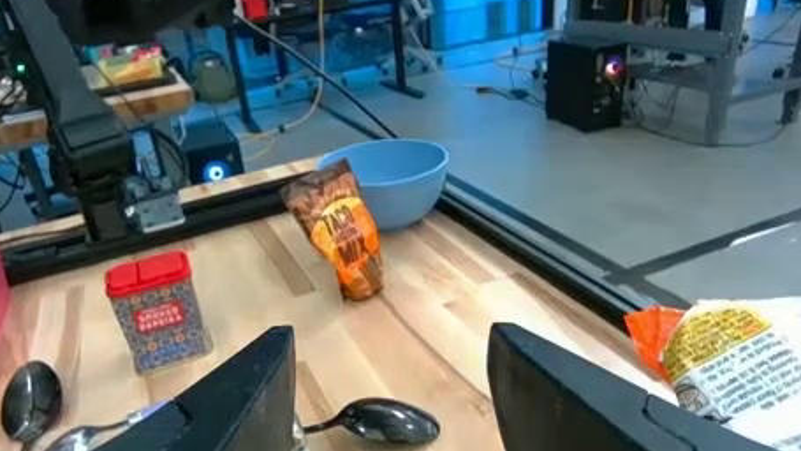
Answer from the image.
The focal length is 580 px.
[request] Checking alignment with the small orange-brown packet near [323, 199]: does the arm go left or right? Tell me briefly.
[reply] With the gripper as reference, the small orange-brown packet near [323, 199] sits to the left.
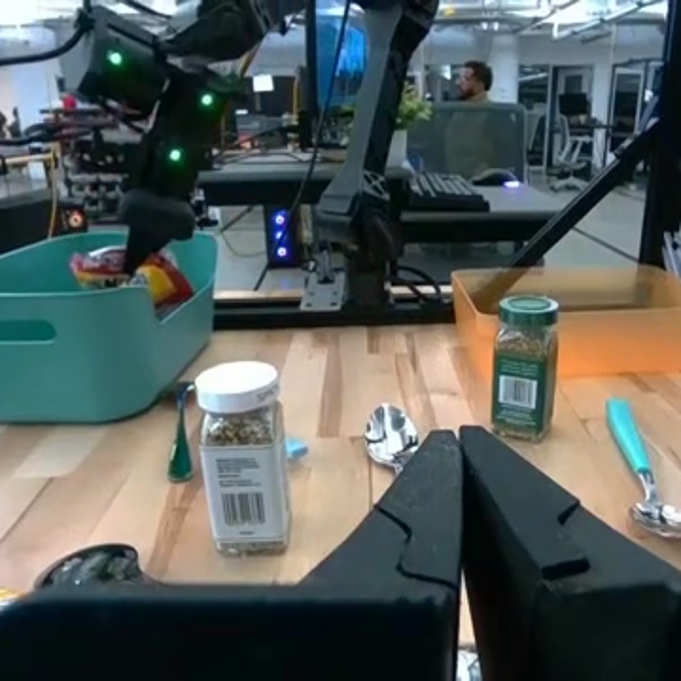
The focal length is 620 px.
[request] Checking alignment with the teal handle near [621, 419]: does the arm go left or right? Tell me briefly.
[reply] With the gripper as reference, the teal handle near [621, 419] sits to the right.
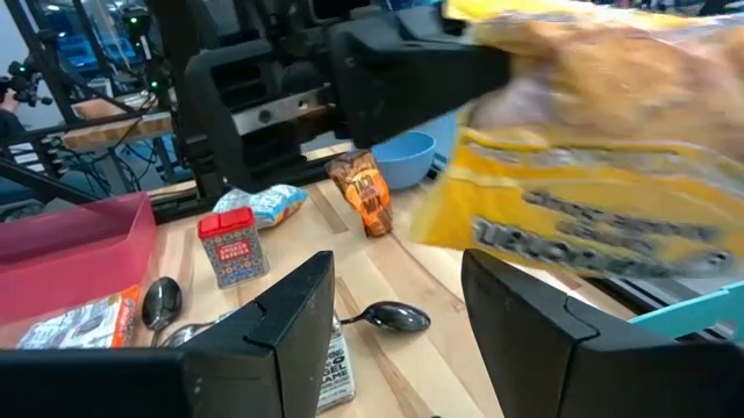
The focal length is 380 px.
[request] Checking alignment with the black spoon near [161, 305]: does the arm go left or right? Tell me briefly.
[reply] With the gripper as reference, the black spoon near [161, 305] sits to the left.
